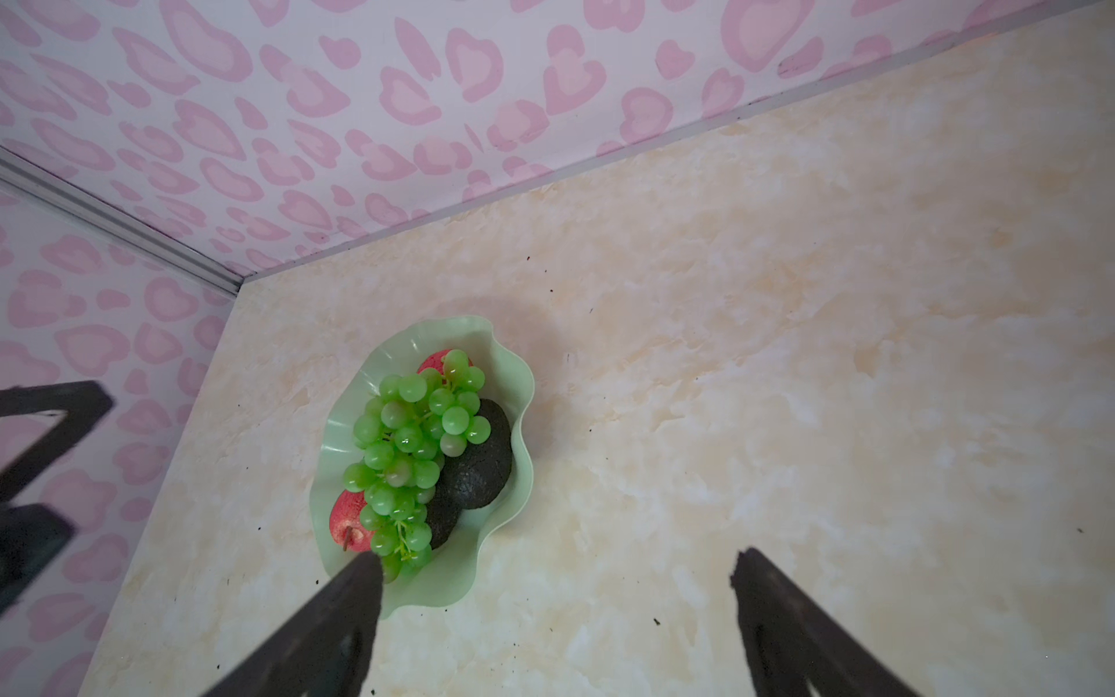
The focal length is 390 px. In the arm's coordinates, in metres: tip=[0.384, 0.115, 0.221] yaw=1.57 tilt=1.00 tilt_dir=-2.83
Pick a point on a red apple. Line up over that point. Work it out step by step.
Red apple: pixel (350, 535)
Spot straight below the gripper: (683, 558)
Error right in the image ≈ -0.236 m
Error up in the image ≈ 0.015 m
Image right, in the arm's axes = (cos(yaw), sin(yaw)) = (cos(1.57), sin(1.57)) = (0.001, 1.000)
Image up, in the arm's axes = (-sin(yaw), cos(yaw)) = (-1.000, 0.001)
Move = error right × image right + error up × image up = -0.236 × (0.001, 1.000) + 0.015 × (-1.000, 0.001) = (-0.015, -0.236) m
New position = tip + move = (0.384, 0.115) + (-0.015, -0.236) = (0.369, -0.121) m
Length of the move = √((-0.015)² + (-0.236)²) = 0.236 m
Already lined up (within 0.02 m)? 0.236 ≥ 0.02, so no
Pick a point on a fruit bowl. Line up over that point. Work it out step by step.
Fruit bowl: pixel (439, 584)
Spot straight below the gripper: (683, 558)
Error right in the image ≈ -0.164 m
Error up in the image ≈ -0.015 m
Image right, in the arm's axes = (cos(yaw), sin(yaw)) = (cos(1.57), sin(1.57)) = (0.001, 1.000)
Image up, in the arm's axes = (-sin(yaw), cos(yaw)) = (-1.000, 0.001)
Move = error right × image right + error up × image up = -0.164 × (0.001, 1.000) + (-0.015) × (-1.000, 0.001) = (0.015, -0.164) m
New position = tip + move = (0.384, 0.115) + (0.015, -0.164) = (0.399, -0.049) m
Length of the move = √(0.015² + (-0.164)²) = 0.165 m
Already lined up (within 0.02 m)? 0.165 ≥ 0.02, so no
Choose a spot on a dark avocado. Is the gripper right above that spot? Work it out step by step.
Dark avocado: pixel (443, 512)
Spot straight below the gripper: (683, 558)
Error right in the image ≈ -0.179 m
Error up in the image ≈ 0.032 m
Image right, in the arm's axes = (cos(yaw), sin(yaw)) = (cos(1.57), sin(1.57)) = (0.001, 1.000)
Image up, in the arm's axes = (-sin(yaw), cos(yaw)) = (-1.000, 0.001)
Move = error right × image right + error up × image up = -0.179 × (0.001, 1.000) + 0.032 × (-1.000, 0.001) = (-0.032, -0.179) m
New position = tip + move = (0.384, 0.115) + (-0.032, -0.179) = (0.352, -0.064) m
Length of the move = √((-0.032)² + (-0.179)²) = 0.182 m
Lined up (within 0.02 m)? 0.182 ≥ 0.02, so no
